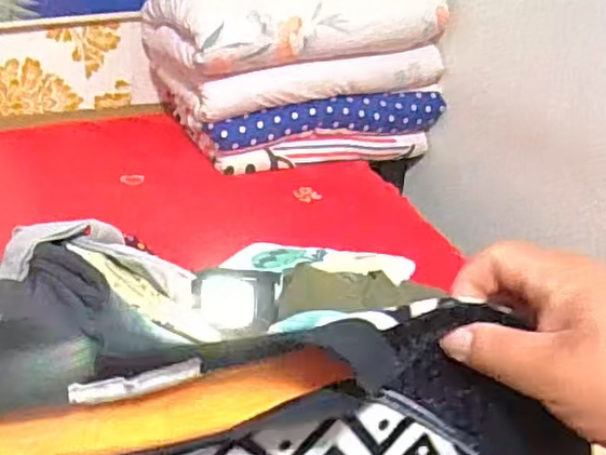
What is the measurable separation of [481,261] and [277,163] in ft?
4.71

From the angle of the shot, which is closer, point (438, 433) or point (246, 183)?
point (438, 433)

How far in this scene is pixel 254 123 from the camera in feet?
5.45

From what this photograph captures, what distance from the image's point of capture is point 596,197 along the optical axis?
1620 mm

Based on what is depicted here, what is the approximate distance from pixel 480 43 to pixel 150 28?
2.882 ft

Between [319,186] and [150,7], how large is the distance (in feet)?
2.19

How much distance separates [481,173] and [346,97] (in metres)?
0.45

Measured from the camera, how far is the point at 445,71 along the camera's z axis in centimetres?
188.5

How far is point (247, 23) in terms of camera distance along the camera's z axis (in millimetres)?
1534

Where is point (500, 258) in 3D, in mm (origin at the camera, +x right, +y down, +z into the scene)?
(88, 14, 314)

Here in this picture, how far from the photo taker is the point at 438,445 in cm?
33.4

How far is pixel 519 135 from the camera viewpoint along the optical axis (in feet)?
5.86

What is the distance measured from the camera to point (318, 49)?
5.268 feet

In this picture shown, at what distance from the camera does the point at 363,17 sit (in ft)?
5.32

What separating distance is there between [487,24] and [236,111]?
27.07 inches

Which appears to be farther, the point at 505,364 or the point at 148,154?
the point at 148,154

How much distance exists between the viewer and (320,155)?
1.77 metres

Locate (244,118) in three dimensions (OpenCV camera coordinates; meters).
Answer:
(-0.144, -0.268, 1.648)

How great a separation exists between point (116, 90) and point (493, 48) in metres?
1.06

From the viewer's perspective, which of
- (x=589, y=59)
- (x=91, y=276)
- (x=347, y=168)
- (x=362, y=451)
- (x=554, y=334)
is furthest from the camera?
(x=347, y=168)

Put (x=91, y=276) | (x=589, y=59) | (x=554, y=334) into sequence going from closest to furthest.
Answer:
1. (x=554, y=334)
2. (x=91, y=276)
3. (x=589, y=59)

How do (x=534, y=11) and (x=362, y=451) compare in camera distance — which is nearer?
(x=362, y=451)

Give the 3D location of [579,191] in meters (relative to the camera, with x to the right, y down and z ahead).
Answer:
(0.649, -0.086, 1.665)
